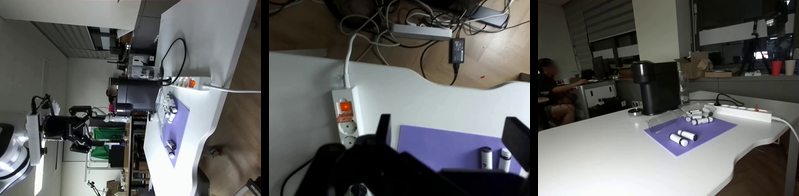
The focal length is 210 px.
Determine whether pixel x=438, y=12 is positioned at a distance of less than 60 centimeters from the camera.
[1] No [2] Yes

[1]

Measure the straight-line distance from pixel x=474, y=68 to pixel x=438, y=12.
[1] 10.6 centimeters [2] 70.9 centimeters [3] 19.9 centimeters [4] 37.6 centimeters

[4]

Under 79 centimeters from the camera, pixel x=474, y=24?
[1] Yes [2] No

[2]

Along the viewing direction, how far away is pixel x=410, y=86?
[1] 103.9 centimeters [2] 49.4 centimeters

[2]

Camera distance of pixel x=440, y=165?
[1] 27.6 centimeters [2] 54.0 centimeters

[2]

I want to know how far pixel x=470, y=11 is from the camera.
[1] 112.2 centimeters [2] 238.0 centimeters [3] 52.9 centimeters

[1]

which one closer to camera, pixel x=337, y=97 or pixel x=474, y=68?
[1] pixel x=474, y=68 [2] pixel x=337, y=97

[2]

